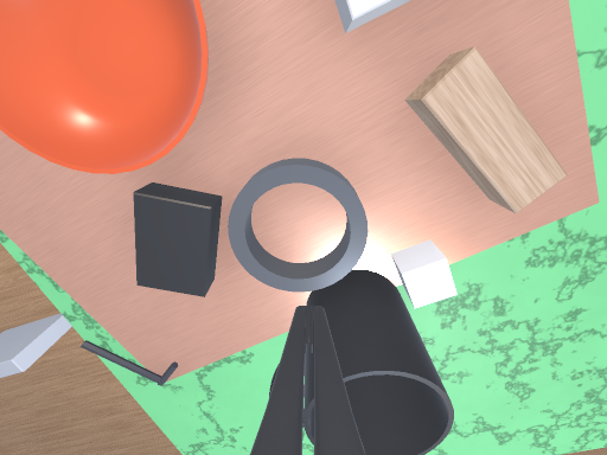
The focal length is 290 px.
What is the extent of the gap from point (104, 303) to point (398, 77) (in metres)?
0.307

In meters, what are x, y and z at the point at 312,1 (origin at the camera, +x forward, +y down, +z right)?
(0.172, -0.135, 0.005)

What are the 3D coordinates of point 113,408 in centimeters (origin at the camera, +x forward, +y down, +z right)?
(157.0, 98.6, -103.8)

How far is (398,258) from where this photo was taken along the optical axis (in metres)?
0.229

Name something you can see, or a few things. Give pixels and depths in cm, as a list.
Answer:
- mug [379,348]: 16.7 cm
- hex key [129,364]: 29.1 cm
- bowl [101,78]: 18.7 cm
- block [425,274]: 21.1 cm

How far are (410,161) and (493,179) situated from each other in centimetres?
5.3

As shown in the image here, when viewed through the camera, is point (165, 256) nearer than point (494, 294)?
Yes

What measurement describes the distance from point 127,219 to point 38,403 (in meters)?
2.098

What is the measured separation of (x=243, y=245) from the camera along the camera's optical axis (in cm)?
21.1

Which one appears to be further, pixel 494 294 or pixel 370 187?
pixel 494 294

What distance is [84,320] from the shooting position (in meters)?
0.274

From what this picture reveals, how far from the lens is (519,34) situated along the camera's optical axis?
0.176 metres

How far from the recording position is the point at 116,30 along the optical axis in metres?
0.176

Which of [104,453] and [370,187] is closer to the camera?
[370,187]

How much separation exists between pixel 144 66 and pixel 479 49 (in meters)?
0.212

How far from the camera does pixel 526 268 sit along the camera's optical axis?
0.243 meters

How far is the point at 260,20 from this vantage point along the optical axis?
0.176m

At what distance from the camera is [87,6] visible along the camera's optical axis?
6.75 inches
